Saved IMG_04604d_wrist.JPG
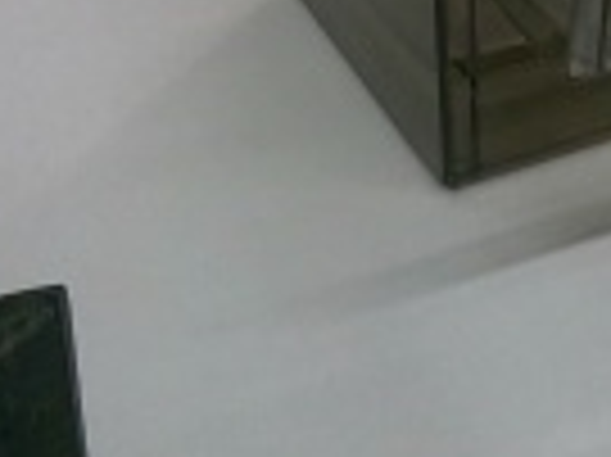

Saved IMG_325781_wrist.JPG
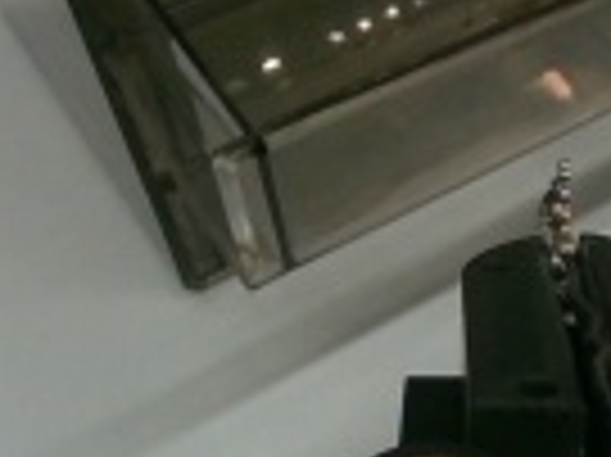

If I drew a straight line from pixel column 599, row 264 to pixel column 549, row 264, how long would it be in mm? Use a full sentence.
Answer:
The vector from pixel column 599, row 264 to pixel column 549, row 264 has a length of 8mm.
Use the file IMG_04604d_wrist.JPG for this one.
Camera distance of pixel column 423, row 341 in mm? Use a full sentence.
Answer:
Pixel column 423, row 341 is at a depth of 227mm.
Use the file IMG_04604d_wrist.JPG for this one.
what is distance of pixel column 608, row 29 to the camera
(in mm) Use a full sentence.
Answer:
The depth at pixel column 608, row 29 is 168mm.
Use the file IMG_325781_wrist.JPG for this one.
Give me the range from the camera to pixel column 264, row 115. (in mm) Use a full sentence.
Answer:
Measured from the camera, pixel column 264, row 115 is 132mm away.
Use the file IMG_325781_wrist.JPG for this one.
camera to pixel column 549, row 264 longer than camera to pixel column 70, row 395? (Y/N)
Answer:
N.
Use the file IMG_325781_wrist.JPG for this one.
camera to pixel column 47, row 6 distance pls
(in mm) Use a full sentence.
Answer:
Relative to the camera, pixel column 47, row 6 sits at a depth of 208mm.
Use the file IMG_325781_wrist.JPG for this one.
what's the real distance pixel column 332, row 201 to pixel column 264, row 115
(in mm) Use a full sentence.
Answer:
Pixel column 332, row 201 and pixel column 264, row 115 sit about 19mm from each other.
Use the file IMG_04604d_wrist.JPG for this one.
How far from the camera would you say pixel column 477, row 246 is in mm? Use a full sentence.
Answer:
In camera coordinates, pixel column 477, row 246 has a depth of 248mm.
